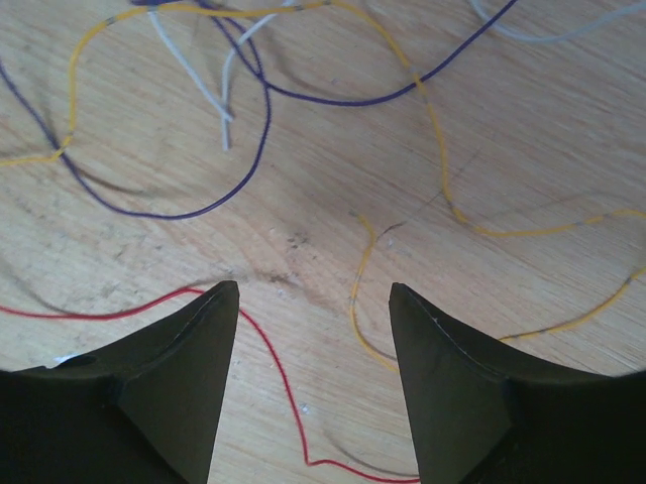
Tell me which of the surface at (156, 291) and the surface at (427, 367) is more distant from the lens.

The surface at (156, 291)

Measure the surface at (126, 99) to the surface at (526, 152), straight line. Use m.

Roughly 0.174 meters

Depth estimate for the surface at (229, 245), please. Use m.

Roughly 0.184 meters

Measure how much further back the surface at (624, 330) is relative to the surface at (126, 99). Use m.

Roughly 0.031 meters

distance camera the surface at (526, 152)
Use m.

Roughly 0.174 meters

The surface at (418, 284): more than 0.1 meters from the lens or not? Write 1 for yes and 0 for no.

1

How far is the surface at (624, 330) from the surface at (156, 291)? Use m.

Roughly 0.233 meters

